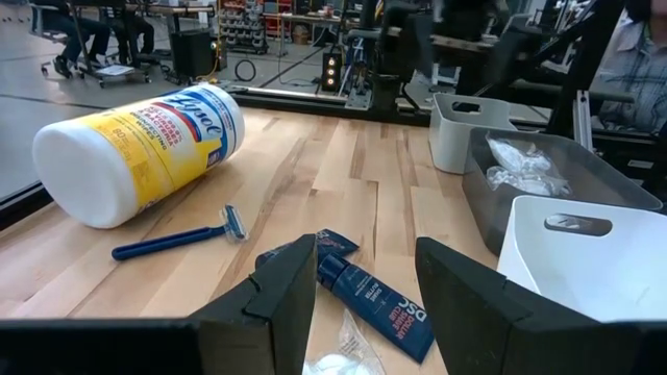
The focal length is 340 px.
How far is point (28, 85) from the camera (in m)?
2.880
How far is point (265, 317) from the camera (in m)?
0.059
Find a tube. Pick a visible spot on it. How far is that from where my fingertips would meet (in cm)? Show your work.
Where the fingertips would meet: at (367, 249), depth ≈ 11.0 cm
Tube: at (371, 306), depth ≈ 26.3 cm
Ahead = object depth − fingertip depth = 26.3 − 11.0 = 15.3 cm
Right of the fingertips ≈ 1.7 cm
Down from the fingertips ≈ 7.1 cm
Straight-line distance = √(ahead² + right² + down²) = √(15.3² + 1.7² + 7.1²) = 17.0 cm
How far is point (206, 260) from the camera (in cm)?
31.6
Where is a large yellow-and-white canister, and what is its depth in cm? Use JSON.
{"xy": [136, 146], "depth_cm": 31.2}
